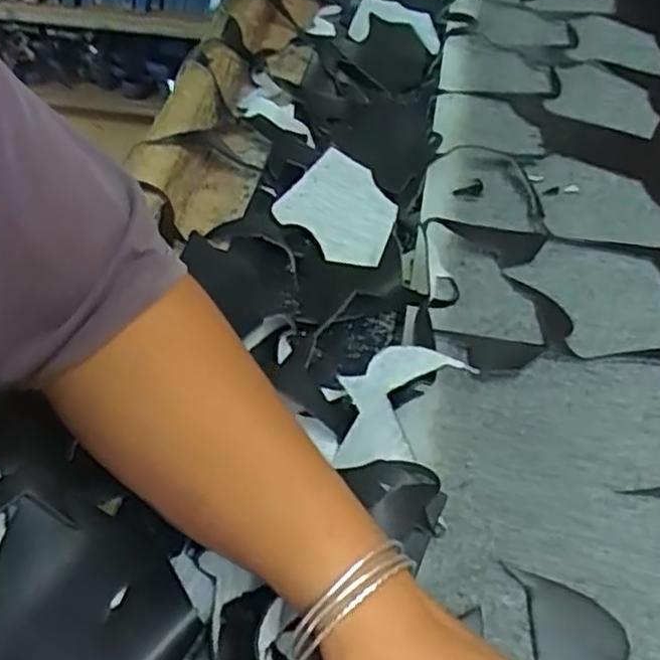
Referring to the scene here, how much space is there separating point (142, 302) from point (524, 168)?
1.201 ft

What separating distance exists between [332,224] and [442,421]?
20.8 cm

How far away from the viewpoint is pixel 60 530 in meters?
0.37

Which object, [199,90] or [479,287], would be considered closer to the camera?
[479,287]

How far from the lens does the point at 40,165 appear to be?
0.28 metres

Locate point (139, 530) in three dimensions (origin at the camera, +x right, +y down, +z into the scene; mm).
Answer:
(-103, 109, 384)

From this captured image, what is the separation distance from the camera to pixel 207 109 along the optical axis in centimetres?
59.2

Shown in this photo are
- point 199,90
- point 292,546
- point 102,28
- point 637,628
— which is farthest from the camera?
point 102,28

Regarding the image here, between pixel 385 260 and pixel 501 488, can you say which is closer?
pixel 501 488

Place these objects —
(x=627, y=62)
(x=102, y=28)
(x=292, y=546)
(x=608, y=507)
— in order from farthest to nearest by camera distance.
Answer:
(x=102, y=28), (x=627, y=62), (x=608, y=507), (x=292, y=546)

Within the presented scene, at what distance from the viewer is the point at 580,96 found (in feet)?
2.13

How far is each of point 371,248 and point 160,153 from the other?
18.3cm

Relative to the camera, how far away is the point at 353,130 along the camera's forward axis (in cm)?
63.0

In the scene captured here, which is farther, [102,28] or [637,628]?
[102,28]

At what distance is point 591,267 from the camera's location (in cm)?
50.3

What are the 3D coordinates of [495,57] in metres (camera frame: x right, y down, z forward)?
(0.167, -0.275, 0.690)

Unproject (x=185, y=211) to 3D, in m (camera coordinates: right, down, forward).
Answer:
(-0.117, -0.096, 0.564)

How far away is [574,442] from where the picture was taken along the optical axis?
41.2cm

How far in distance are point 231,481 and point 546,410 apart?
8.53 inches

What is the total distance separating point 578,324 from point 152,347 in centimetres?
28.8

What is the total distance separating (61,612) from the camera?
34.9 centimetres

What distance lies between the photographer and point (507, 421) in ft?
1.38

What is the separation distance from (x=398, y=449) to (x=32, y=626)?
204 millimetres
